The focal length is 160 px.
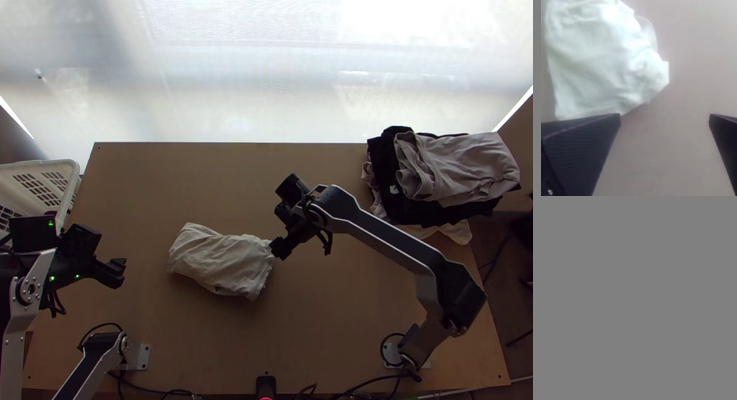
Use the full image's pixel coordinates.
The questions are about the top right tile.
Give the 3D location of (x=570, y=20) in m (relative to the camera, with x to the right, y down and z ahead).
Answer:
(-0.098, -0.100, 0.177)

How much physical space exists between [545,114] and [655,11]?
293mm

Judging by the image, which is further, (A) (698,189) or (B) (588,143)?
(A) (698,189)

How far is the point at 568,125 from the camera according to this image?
0.07 m

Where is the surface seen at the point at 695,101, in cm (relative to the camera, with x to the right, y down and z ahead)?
(7.3, 0.6, 19.4)

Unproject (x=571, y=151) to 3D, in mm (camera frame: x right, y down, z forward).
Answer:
(-31, 25, 63)

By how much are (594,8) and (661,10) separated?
99mm

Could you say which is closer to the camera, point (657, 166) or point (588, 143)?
point (588, 143)

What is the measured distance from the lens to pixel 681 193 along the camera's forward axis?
210mm

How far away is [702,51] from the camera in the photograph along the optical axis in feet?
0.61

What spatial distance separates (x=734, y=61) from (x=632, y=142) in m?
0.19

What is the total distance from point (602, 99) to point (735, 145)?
0.13m

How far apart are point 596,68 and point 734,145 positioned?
143 mm

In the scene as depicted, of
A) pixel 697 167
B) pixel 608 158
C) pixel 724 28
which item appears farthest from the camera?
pixel 608 158

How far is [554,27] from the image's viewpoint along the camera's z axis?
0.19 metres

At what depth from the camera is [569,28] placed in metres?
0.18

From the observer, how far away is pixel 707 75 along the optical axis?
0.609 feet

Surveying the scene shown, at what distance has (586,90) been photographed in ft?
0.55

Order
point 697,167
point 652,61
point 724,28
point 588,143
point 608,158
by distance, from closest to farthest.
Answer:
1. point 588,143
2. point 652,61
3. point 724,28
4. point 697,167
5. point 608,158

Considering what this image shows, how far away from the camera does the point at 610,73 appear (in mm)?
157

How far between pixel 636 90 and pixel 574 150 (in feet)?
0.32

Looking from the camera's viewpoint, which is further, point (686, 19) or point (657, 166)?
point (657, 166)

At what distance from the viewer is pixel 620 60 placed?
0.15 m
